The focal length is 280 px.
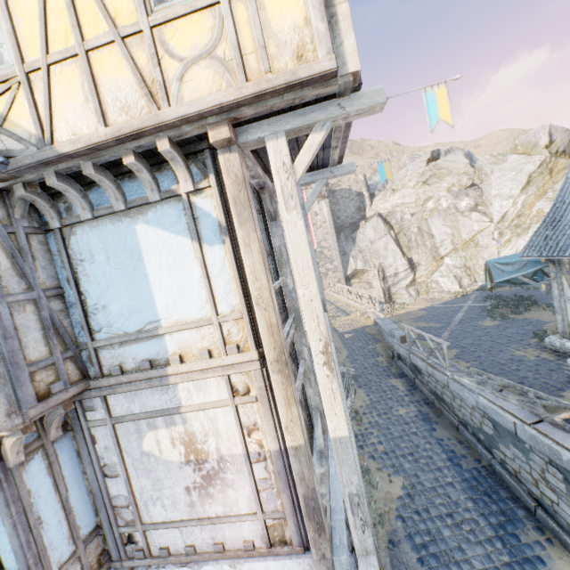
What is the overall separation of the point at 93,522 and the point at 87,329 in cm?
316

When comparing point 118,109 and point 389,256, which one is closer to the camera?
point 118,109

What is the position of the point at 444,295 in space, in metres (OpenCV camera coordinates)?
(11.74, 0.75, 20.94)

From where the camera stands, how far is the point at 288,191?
3477mm

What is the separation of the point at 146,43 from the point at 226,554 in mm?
6823

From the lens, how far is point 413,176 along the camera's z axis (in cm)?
3809

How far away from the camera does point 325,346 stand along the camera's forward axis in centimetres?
364

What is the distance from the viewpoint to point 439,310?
18.0 meters

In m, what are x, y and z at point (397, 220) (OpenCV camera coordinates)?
(15.12, -8.67, 38.25)

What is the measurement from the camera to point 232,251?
12.5ft

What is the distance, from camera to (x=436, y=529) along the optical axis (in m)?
7.33

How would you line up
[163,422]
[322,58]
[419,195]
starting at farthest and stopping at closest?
[419,195]
[163,422]
[322,58]

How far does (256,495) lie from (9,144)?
18.4ft

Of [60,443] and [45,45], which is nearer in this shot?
[45,45]

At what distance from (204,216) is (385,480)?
31.3 ft

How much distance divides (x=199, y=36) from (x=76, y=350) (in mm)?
4347

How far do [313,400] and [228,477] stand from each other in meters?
2.81

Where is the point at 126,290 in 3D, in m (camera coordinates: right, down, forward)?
(-2.27, 0.08, 4.09)

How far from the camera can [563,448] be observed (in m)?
6.00

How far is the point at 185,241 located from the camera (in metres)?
3.90

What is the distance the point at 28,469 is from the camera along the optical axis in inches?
152

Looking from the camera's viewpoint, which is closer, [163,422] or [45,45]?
[45,45]

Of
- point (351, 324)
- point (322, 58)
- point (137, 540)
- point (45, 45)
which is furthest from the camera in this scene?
point (351, 324)
